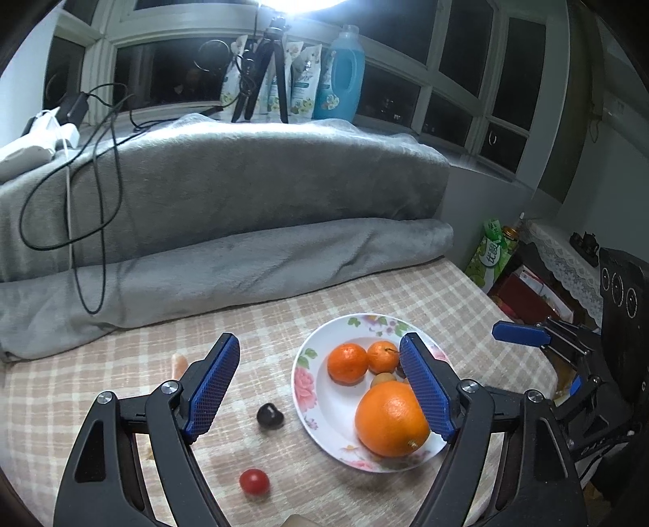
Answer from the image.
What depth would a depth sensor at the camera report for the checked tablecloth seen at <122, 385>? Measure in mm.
178
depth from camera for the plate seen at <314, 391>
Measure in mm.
213
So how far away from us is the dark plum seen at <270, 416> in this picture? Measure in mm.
189
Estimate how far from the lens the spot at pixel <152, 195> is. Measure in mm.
216
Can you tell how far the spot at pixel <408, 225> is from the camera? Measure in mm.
423
